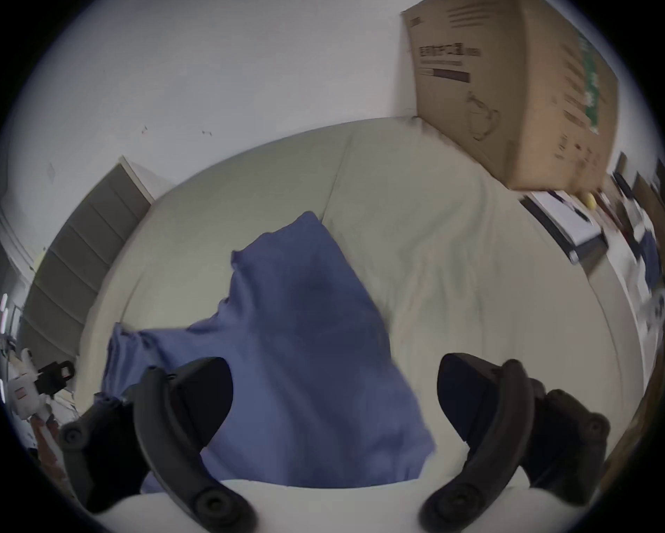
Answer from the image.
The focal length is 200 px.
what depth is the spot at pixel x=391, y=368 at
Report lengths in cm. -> 17.4 cm.
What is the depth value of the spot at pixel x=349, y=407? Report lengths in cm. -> 15.9 cm.
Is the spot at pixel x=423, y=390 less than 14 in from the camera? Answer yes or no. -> Yes.
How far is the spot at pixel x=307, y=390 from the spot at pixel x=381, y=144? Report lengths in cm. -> 57.2 cm.
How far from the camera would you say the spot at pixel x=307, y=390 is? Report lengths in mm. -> 176 mm.
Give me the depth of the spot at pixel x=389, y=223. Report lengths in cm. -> 28.8 cm.
